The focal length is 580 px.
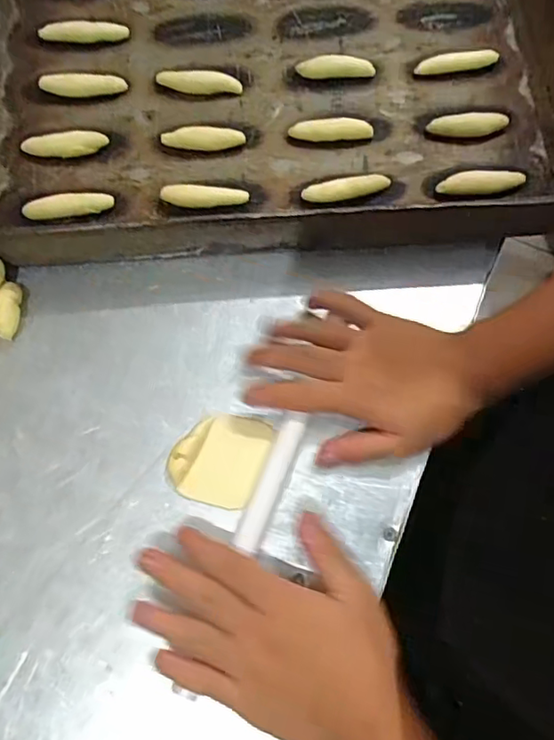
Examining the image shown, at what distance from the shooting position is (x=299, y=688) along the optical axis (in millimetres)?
338

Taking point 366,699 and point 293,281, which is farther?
point 293,281

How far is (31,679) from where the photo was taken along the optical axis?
36.9 cm

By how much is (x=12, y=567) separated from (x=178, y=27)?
471 mm

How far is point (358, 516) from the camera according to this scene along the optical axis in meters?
0.406

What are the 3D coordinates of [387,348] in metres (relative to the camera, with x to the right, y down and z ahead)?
(0.076, -0.015, 0.403)

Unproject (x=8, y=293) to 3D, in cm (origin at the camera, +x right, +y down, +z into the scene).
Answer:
(-19.7, -5.6, 42.3)

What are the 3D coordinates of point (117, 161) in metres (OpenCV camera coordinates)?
(-0.133, -0.174, 0.482)

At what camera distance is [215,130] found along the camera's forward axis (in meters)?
0.477

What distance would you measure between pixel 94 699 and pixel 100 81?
47.0cm

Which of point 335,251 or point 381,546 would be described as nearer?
point 381,546

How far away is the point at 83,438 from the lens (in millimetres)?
416

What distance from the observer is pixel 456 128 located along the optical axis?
49.4 centimetres

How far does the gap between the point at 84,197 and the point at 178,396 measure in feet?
0.578

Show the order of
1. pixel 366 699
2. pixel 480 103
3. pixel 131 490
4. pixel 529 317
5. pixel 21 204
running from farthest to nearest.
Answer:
pixel 480 103 > pixel 21 204 > pixel 131 490 > pixel 529 317 > pixel 366 699

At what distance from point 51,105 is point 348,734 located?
505mm

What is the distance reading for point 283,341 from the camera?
1.384 feet

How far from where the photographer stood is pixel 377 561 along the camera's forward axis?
0.398 metres

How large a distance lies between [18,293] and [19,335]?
3.2cm

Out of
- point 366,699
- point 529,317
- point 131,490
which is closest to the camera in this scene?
point 366,699

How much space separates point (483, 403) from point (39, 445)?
307mm

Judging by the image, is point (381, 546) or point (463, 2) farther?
point (463, 2)

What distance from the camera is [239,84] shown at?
0.500 m
